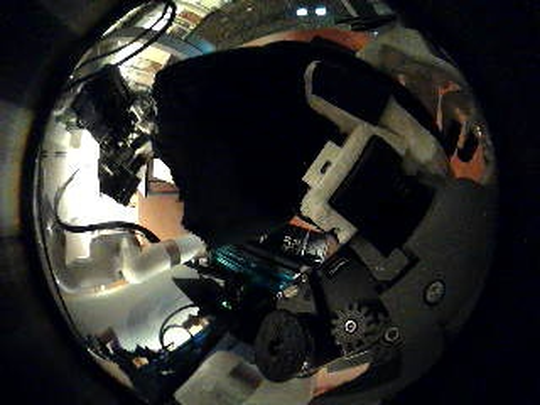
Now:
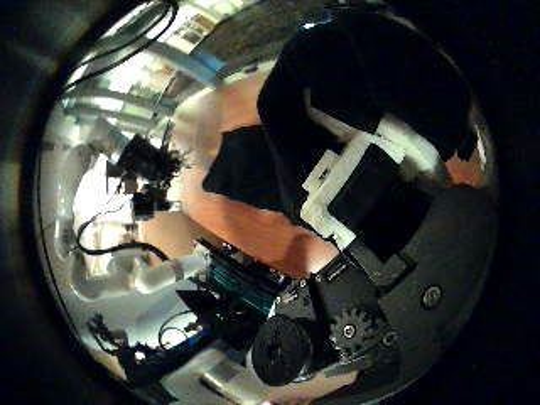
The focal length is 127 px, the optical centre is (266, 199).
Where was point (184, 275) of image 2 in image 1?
[181, 259]
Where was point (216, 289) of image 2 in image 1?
[220, 275]
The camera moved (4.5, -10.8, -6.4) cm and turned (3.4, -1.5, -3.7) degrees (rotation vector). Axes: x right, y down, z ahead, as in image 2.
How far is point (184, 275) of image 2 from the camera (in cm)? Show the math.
In image 1: (181, 259)
Lens distortion: too large to triangulate
Depth ≈ 41.7 cm
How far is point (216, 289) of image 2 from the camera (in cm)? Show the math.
In image 1: (220, 275)
Lens distortion: too large to triangulate
Depth ≈ 49.6 cm
